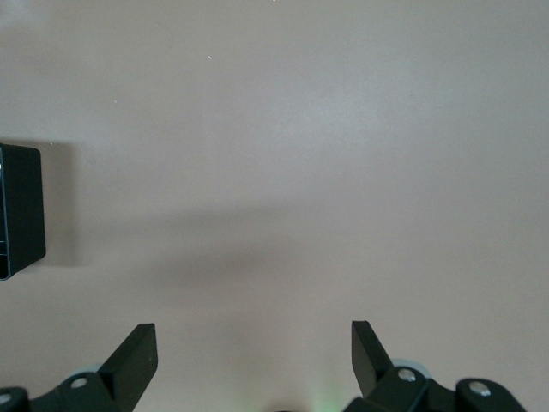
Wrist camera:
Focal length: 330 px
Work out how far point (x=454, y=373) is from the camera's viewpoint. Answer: 0.683 metres
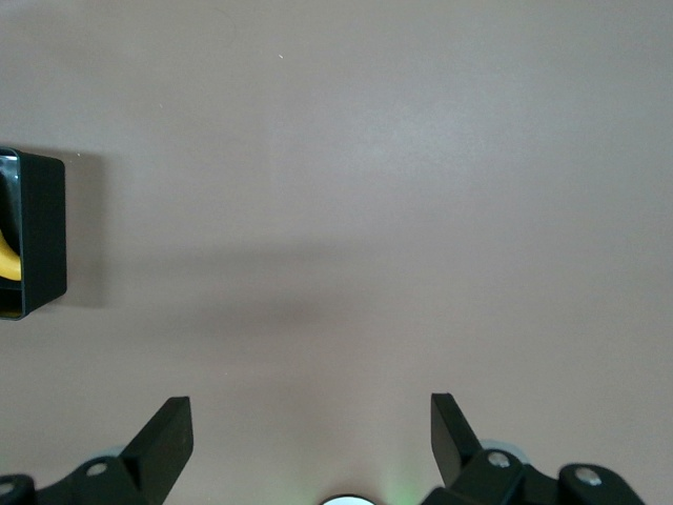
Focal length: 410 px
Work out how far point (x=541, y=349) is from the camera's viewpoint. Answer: 0.658 metres
